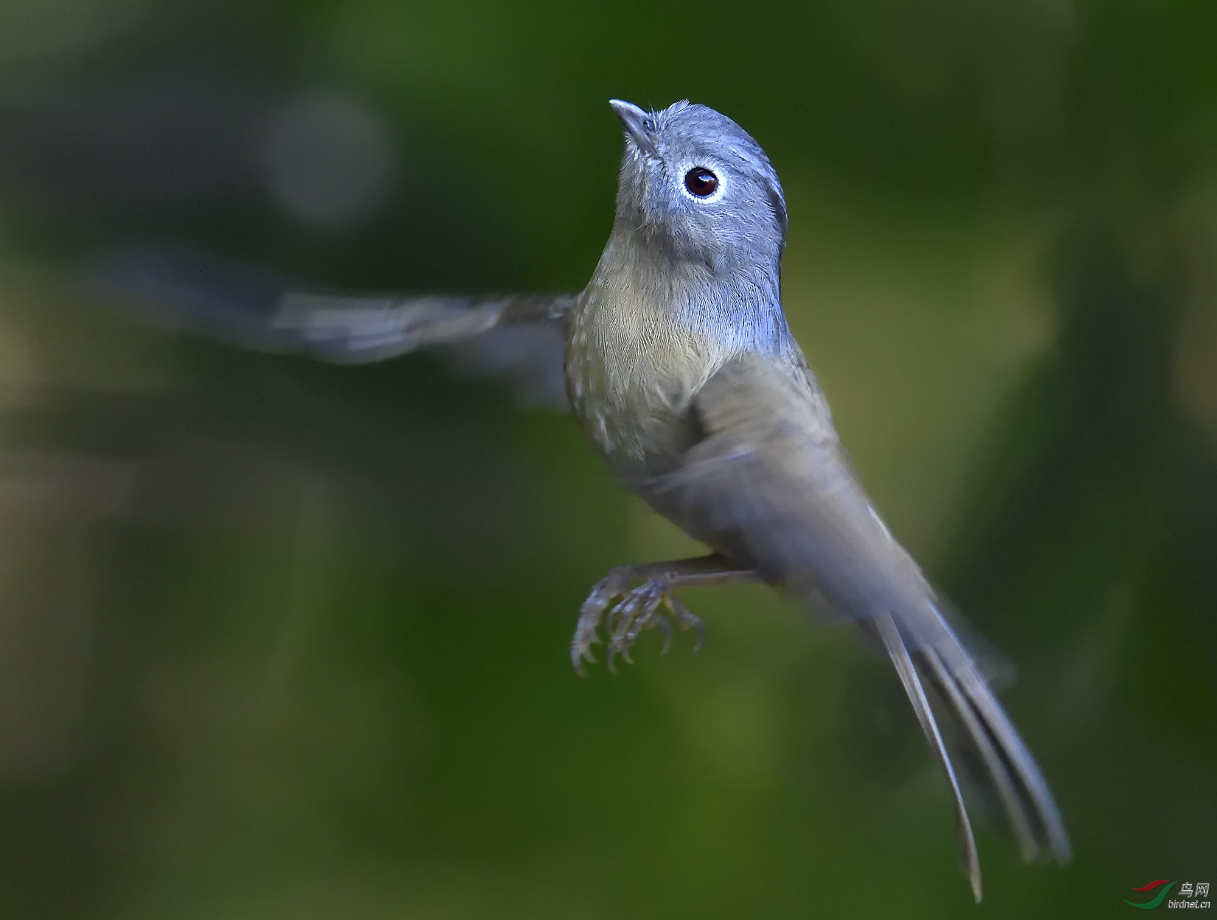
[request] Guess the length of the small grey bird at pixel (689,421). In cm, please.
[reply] 17.0 centimeters
